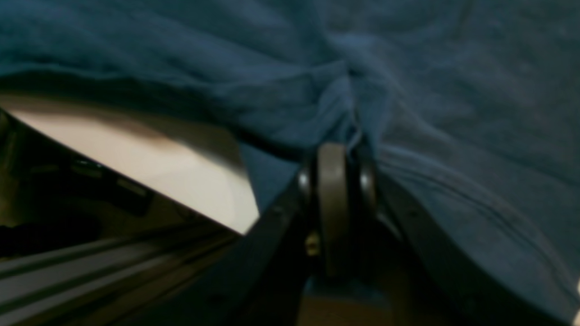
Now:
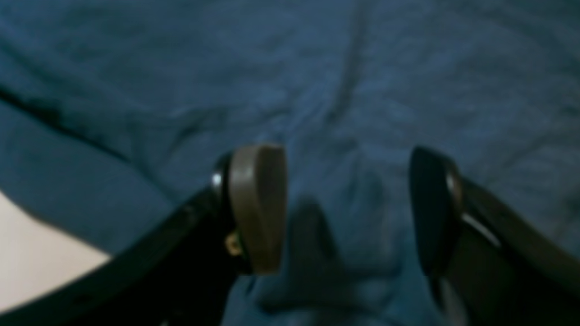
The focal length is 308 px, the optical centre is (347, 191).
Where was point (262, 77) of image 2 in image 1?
out of view
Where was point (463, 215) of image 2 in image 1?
on the gripper
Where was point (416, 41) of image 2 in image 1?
out of view
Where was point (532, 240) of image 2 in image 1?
on the gripper
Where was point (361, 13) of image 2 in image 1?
out of view
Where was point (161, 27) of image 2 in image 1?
out of view
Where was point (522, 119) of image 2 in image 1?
out of view
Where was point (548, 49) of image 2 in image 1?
out of view
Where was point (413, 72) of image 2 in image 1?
out of view
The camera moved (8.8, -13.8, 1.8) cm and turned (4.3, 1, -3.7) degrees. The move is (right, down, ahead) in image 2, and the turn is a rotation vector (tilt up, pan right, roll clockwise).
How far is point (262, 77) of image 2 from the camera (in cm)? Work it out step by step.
Same point in image 1: out of view, so can't triangulate
Depth by eye ~ 16.4 cm
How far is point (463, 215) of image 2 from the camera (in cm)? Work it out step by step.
Same point in image 1: it moves with the camera, so can't triangulate
Depth by eye ~ 8.1 cm
